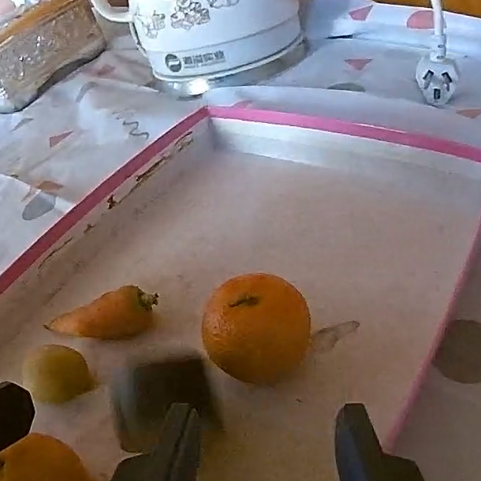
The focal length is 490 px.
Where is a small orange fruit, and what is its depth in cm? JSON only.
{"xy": [257, 322], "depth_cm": 16.1}
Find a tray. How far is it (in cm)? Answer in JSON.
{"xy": [375, 218], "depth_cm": 23.2}
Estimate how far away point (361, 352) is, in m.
0.182
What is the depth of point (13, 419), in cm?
13.3
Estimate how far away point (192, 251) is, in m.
0.241
